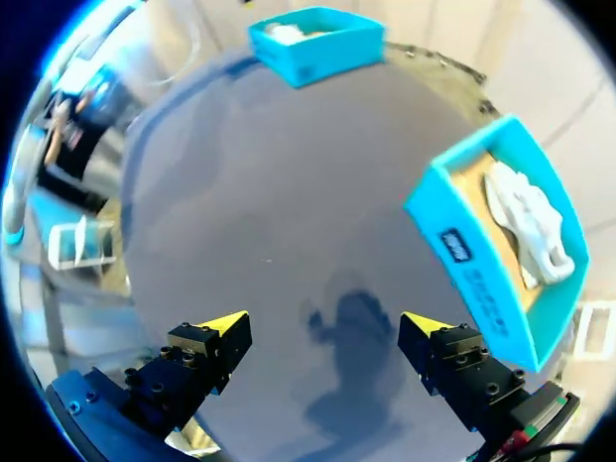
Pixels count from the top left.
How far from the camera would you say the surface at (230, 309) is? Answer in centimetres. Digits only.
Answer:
34.0
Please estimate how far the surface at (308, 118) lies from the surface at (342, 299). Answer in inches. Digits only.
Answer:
15.0
